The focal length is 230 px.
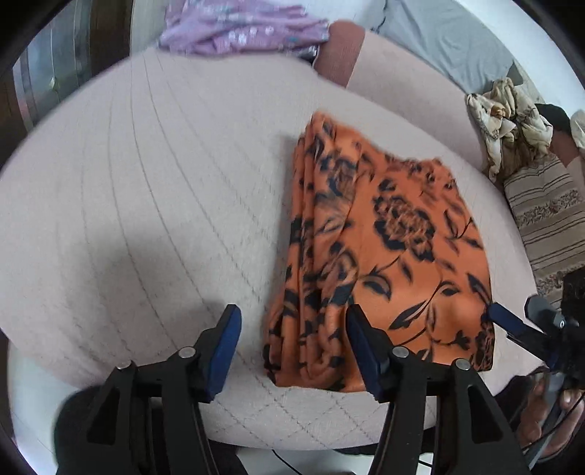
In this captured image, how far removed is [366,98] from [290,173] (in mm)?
507

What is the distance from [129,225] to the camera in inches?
6.12

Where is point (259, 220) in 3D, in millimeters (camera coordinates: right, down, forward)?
(-28, -26, 195)

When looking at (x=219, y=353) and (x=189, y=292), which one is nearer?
(x=219, y=353)

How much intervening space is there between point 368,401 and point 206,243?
186 mm

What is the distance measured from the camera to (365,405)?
148 mm

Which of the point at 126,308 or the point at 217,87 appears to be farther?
the point at 217,87

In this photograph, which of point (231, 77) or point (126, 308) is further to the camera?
point (231, 77)

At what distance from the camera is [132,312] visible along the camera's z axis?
0.423 feet

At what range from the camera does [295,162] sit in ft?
0.786

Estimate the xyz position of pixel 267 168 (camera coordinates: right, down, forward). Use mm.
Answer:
(-27, -88, 229)

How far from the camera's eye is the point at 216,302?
153 millimetres

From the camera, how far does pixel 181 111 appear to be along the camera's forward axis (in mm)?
244

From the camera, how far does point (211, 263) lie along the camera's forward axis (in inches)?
6.47

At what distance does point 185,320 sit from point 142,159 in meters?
0.176

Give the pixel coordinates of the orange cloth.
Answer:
[384, 255]

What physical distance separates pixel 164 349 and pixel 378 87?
0.731m

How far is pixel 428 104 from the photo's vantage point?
49.9 centimetres
